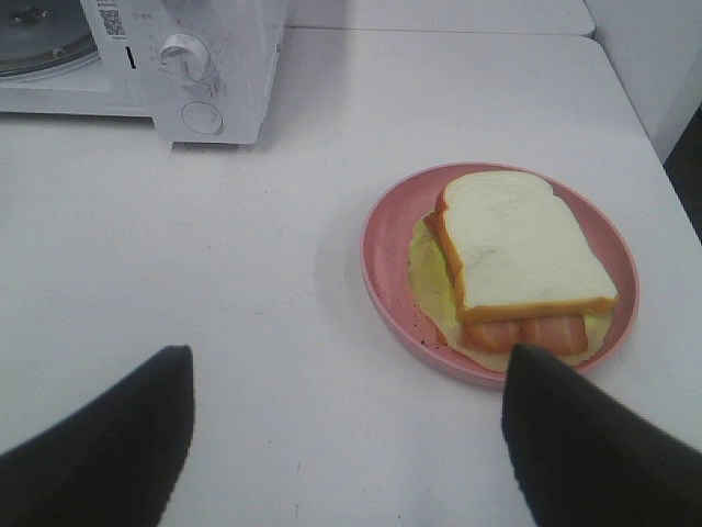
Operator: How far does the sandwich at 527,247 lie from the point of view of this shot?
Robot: About 39.1 cm.
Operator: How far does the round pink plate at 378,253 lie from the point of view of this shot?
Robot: About 43.6 cm.
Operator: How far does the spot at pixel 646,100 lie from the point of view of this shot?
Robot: About 56.4 cm.
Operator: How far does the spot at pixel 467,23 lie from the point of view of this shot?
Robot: About 69.6 cm.
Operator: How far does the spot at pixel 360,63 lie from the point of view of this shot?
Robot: About 63.6 cm.
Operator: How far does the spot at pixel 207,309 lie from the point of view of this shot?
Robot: About 41.4 cm.
